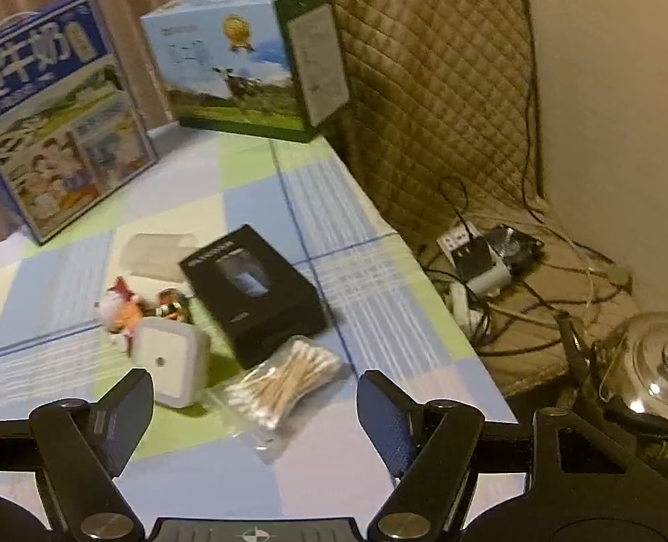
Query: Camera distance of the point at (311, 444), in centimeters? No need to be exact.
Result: about 34 centimeters
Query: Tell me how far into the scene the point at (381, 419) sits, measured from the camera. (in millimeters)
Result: about 111 millimeters
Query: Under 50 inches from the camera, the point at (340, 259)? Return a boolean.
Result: true
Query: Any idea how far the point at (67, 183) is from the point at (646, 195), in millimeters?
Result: about 877 millimeters
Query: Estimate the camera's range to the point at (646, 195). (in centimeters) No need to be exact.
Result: about 71 centimeters
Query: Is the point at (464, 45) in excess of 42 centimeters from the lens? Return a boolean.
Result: true
